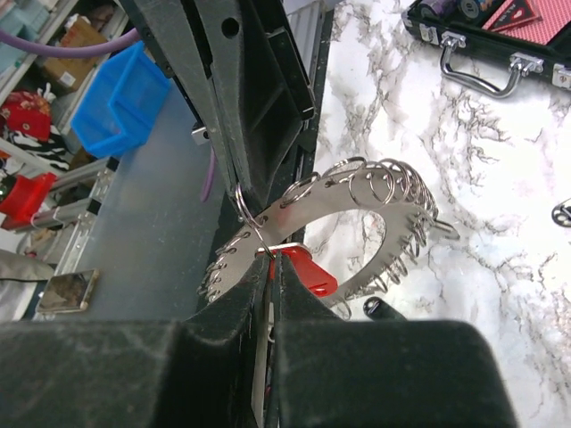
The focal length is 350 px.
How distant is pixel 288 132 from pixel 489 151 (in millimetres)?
266

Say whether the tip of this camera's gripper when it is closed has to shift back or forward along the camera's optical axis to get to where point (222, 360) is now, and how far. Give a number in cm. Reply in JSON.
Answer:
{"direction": "back", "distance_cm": 10.3}

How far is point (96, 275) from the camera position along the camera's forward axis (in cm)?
64.3

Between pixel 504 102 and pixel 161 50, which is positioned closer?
pixel 161 50

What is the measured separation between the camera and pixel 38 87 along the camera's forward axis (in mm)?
1870

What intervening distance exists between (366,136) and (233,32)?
32.5cm

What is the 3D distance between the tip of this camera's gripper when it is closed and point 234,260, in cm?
3.3

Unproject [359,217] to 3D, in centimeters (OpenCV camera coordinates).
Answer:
(8.3, 0.1, 40.5)

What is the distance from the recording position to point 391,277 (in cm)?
34.5

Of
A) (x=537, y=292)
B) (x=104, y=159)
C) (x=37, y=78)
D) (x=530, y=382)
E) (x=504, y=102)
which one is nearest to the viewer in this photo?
(x=530, y=382)

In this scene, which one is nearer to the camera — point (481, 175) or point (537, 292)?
point (537, 292)

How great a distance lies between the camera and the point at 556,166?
31.7 cm

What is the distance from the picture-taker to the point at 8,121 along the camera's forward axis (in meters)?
1.691

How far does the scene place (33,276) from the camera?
908mm

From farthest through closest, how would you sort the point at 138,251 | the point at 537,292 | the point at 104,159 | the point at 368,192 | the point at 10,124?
the point at 10,124 → the point at 104,159 → the point at 138,251 → the point at 537,292 → the point at 368,192

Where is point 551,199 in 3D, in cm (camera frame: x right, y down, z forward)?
(23.4, -1.5, 30.7)

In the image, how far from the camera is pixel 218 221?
0.533 metres

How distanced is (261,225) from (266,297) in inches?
2.01

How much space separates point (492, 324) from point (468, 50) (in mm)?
313

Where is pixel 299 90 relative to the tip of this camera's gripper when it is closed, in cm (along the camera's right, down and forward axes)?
(1.2, -9.0, 4.8)

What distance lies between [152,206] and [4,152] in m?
1.568

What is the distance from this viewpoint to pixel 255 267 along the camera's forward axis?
0.128 m

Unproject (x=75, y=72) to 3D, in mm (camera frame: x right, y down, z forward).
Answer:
(-1226, -827, 1997)

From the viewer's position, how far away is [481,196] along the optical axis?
0.341m

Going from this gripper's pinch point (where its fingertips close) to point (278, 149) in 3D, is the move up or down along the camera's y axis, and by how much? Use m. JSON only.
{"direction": "up", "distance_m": 0.054}

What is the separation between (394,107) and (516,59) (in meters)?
0.140

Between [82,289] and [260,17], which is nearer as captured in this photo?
[260,17]
